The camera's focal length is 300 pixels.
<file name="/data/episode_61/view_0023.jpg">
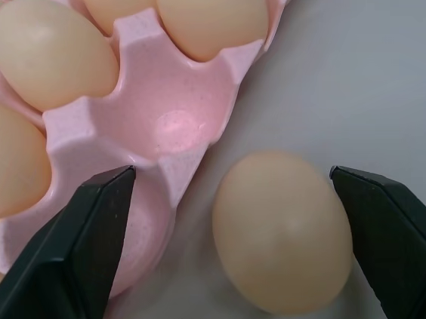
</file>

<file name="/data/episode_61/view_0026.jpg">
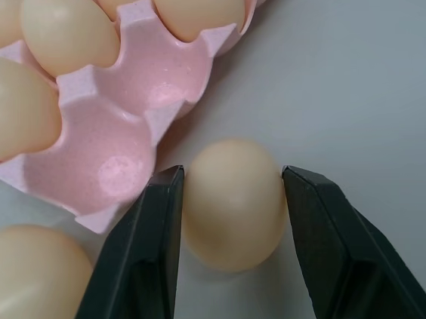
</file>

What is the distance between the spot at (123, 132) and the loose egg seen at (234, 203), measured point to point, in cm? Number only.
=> 6.4
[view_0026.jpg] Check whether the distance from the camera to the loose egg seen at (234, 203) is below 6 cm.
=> nope
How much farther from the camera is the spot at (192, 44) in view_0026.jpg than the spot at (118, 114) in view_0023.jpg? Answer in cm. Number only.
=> 2.6
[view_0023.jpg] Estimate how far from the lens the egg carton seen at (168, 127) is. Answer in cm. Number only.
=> 12.5
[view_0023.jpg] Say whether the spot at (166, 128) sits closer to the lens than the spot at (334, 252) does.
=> nope
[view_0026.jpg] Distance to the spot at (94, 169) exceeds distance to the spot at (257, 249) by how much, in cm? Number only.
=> 3.2
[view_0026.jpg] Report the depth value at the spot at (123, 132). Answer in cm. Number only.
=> 12.9
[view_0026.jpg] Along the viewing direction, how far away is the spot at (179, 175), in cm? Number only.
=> 9.7
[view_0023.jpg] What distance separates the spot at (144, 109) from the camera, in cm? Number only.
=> 12.1
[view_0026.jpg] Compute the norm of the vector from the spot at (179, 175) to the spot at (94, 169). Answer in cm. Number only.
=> 5.2
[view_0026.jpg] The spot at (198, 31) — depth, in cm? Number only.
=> 13.5
